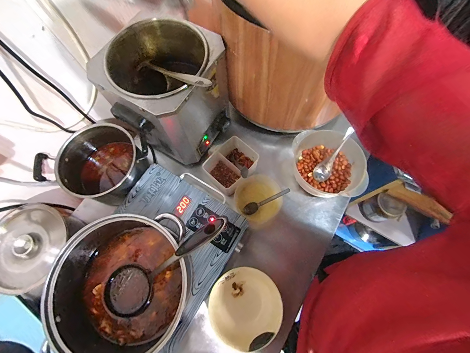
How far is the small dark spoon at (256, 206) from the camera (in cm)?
54.2
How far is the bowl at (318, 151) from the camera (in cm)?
55.9
